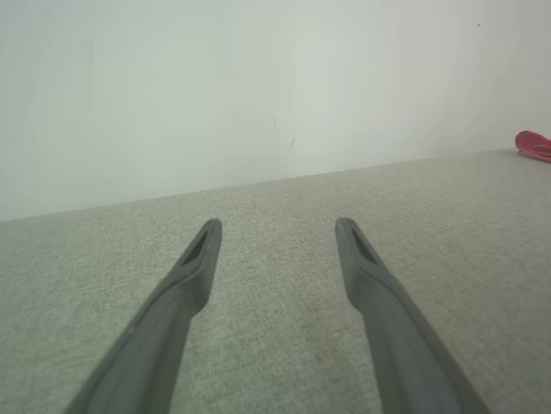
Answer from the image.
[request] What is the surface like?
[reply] It is a mostly bare, flat grey-green surface with a fine, fabric-like texture.
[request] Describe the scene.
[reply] Two dark gripper fingers reach over a mostly empty, grey-green textured surface. A plain pale wall rises behind it, with a few small marks on it. Part of a red object shows at the right edge.
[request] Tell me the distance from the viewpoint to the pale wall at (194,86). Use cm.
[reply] The pale wall at (194,86) sits about 39.2 cm away.
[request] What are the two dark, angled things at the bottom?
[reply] They look like the two fingers of a gripper.
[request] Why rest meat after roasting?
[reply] To help it keep its juices.
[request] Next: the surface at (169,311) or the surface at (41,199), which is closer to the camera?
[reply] The surface at (169,311).
